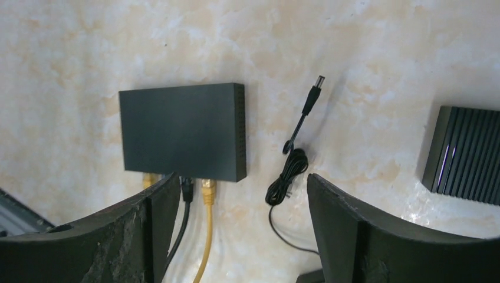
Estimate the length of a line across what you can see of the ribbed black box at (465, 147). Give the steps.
True size: about 6.6 cm
Edge pixels: (460, 198), (469, 108)
Size in the image = sqrt((469 - 460)^2 + (198 - 108)^2) = 90 px
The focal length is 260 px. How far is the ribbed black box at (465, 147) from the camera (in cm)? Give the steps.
Depth = focal length * true size / size in the image = 260 * 6.6 / 90 = 19.1 cm
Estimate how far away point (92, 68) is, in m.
0.357
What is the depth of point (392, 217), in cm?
8.7
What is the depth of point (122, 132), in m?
0.312
